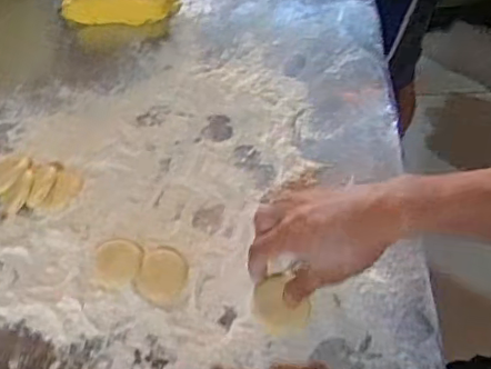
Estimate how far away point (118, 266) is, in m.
0.597
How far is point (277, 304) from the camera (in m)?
0.561
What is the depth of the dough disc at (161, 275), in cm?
59.2
